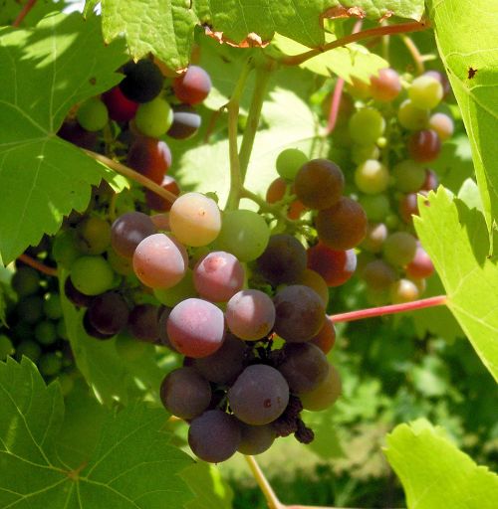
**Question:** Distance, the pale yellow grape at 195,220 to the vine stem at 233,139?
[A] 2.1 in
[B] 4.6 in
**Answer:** A

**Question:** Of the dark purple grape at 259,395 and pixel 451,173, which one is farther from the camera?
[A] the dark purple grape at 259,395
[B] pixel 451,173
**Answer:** B

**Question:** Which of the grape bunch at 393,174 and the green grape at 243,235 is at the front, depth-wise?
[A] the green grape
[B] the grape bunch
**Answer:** A

